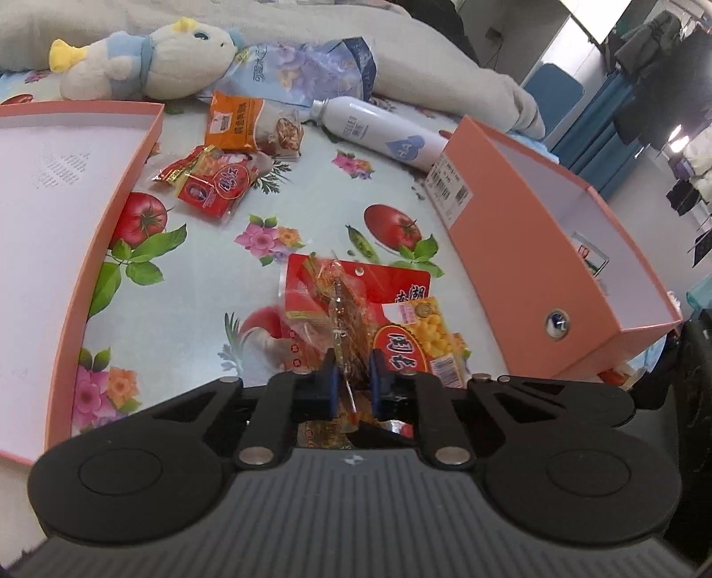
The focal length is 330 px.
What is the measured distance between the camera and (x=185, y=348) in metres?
0.18

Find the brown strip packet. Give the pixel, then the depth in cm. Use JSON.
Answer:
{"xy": [342, 320], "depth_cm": 15.7}

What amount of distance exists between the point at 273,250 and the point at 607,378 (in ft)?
1.45

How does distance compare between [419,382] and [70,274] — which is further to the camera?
[70,274]

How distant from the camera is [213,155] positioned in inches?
11.36

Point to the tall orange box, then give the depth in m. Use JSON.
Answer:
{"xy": [533, 267], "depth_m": 0.264}

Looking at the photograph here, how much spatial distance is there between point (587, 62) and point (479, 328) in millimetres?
2410

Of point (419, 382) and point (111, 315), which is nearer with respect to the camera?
point (419, 382)

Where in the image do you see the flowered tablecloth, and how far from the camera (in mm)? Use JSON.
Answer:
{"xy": [311, 187], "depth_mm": 336}

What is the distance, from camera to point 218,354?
0.19 metres

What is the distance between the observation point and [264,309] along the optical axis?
0.23m

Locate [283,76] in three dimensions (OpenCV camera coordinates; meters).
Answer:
(-0.098, -0.277, 0.388)

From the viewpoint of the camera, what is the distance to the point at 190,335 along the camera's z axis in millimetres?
191

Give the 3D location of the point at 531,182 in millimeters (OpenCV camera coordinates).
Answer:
(281, -154, 460)

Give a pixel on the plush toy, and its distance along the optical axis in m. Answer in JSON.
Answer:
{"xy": [147, 67], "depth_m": 0.265}

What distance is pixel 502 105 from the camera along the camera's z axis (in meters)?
0.76

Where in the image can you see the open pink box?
(578, 249)

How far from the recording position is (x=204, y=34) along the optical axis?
0.956 ft

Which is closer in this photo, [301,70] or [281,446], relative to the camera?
[281,446]

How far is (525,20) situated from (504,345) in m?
2.31

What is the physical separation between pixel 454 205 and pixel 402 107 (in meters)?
0.35

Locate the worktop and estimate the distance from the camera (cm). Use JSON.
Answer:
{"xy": [213, 276], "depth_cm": 22.5}

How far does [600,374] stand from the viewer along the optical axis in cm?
33.2
